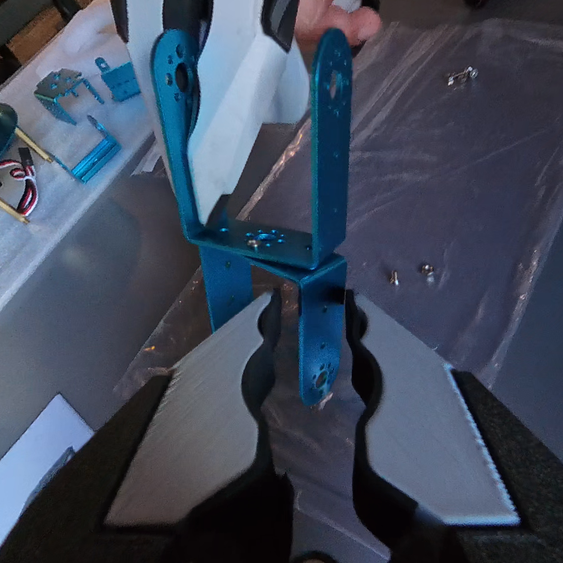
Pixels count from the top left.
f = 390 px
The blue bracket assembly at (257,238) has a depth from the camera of 14.7 cm.
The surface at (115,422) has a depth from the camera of 8.1 cm.
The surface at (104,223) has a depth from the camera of 30.8 cm.
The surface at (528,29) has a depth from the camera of 25.3 cm.
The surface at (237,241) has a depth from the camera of 14.8 cm.
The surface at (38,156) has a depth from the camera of 39.3 cm.
